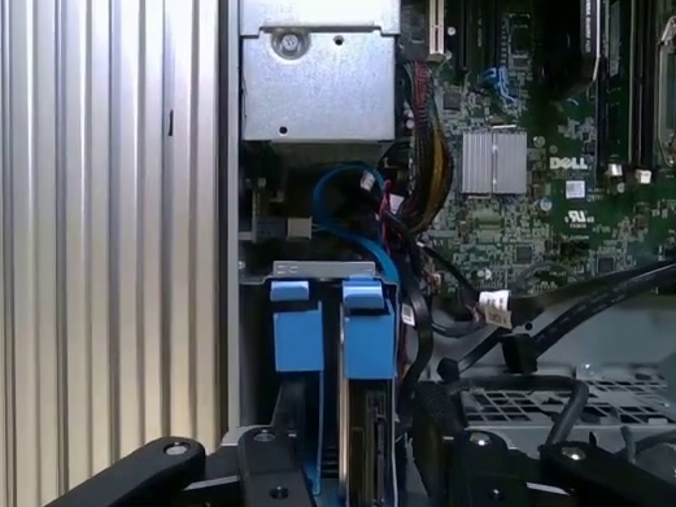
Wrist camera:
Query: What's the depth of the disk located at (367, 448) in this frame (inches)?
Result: ~8.7 in
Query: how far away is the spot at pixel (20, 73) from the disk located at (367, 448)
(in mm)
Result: ~355 mm
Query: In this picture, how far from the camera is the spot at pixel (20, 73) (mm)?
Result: ~361 mm
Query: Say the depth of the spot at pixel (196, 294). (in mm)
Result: ~374 mm
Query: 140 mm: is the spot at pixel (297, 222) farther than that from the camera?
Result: yep
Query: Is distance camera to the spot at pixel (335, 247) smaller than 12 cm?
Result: nope
